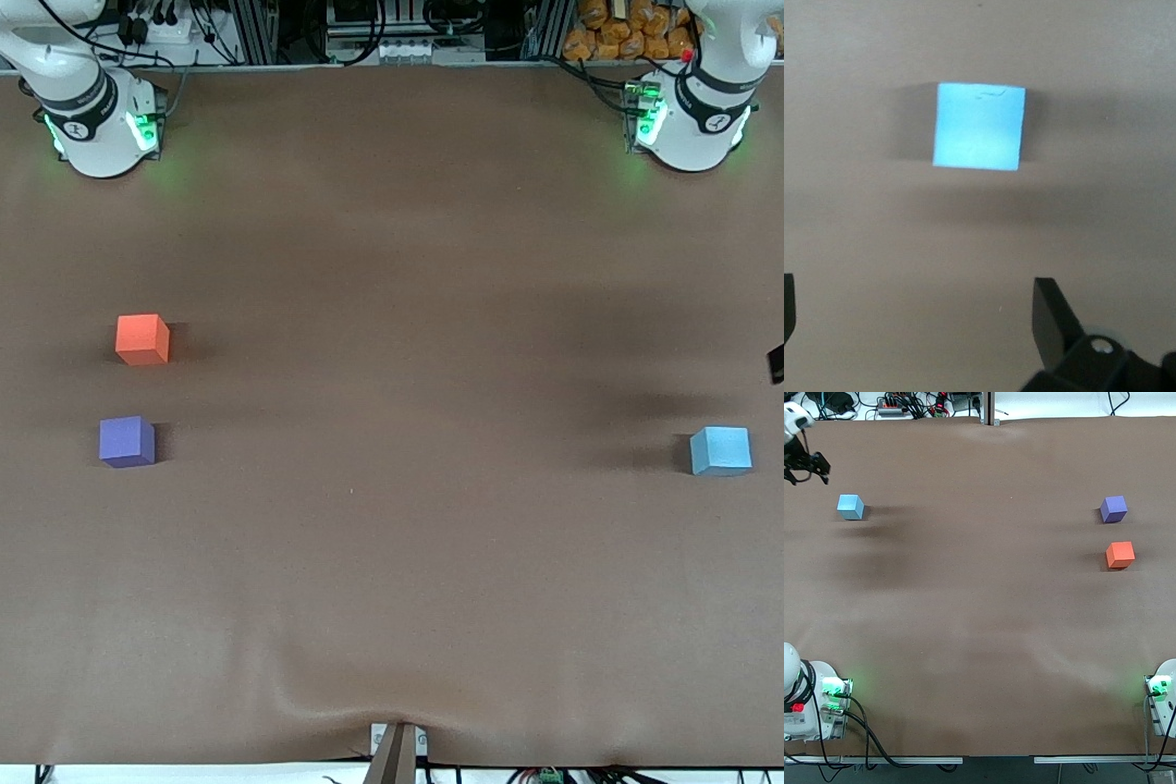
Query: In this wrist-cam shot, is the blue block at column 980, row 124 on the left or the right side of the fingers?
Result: The blue block at column 980, row 124 is positioned to the gripper's right.
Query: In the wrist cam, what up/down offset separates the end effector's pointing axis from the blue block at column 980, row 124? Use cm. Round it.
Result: On the wrist cam picture, the blue block at column 980, row 124 is away from where the fingers aim, vertically, by 7 cm up.
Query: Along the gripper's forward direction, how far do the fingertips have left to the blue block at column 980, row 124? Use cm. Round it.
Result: Depth-wise, along the approach, the blue block at column 980, row 124 lies in front of the fingers by 13 cm.
